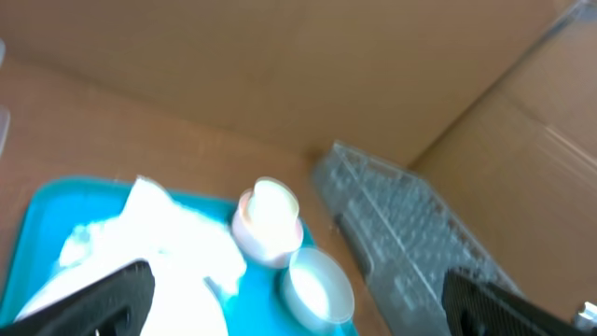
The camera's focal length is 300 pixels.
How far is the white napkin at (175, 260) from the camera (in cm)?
35.5
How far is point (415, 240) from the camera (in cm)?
79.5
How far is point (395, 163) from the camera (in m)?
1.042
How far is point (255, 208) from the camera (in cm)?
42.7
